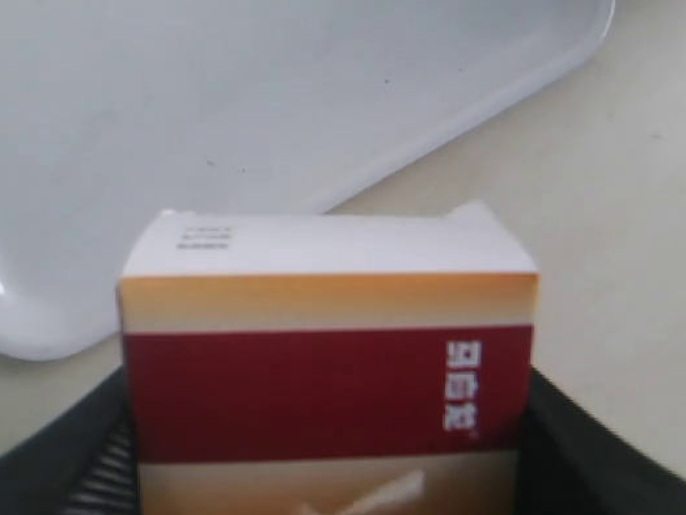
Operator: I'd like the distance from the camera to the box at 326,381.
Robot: 9.1 cm
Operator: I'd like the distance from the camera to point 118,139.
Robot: 22.6 cm
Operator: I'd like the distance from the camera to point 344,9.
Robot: 23.2 cm
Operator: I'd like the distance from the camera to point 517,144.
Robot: 24.3 cm
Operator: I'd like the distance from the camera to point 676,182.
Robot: 25.1 cm
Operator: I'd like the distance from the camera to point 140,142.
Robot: 22.7 cm
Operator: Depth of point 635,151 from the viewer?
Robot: 24.9 cm
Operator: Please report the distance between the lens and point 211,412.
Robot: 9.1 cm
